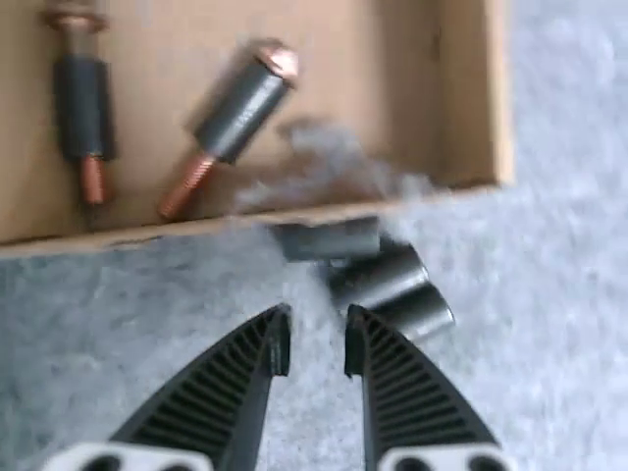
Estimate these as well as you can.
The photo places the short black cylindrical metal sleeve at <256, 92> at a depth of 0.165 metres.
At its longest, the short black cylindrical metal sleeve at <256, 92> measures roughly 0.038 metres.
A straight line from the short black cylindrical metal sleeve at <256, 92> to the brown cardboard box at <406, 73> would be 0.060 metres long.
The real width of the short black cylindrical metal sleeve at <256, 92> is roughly 0.017 metres.
